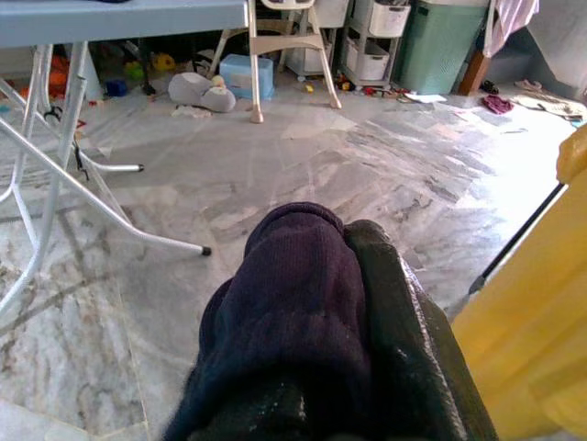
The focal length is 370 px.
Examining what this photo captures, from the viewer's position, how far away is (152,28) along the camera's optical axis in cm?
61.5

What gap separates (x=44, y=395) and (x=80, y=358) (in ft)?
0.30

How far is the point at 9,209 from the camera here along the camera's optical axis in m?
1.18

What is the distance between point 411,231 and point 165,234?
84.8 centimetres

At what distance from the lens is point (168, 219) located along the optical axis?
1236 millimetres

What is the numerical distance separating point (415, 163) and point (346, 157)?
12.73 inches

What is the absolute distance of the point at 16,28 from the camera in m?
0.52

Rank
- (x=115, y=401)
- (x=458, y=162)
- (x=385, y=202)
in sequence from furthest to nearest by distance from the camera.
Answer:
(x=458, y=162) → (x=385, y=202) → (x=115, y=401)

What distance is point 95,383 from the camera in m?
0.82

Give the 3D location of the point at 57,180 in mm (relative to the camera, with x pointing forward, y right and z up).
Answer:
(837, -537, 77)

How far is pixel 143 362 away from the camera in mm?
869

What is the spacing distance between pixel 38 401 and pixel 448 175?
161.5cm

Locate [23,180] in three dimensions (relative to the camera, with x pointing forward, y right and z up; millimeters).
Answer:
(1302, -955, 120)

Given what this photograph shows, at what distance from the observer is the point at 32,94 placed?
951 mm

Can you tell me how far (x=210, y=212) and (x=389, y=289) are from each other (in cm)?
125.7

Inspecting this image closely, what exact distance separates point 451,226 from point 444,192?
0.22 meters

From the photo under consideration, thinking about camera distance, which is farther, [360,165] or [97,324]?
[360,165]

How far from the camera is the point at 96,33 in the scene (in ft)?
1.88

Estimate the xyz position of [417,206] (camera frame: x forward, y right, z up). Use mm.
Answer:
(1463, 486, 33)

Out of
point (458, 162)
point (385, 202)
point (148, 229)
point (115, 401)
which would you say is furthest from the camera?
point (458, 162)

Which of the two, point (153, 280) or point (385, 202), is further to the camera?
point (385, 202)

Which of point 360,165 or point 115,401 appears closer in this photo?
point 115,401

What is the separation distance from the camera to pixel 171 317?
965mm
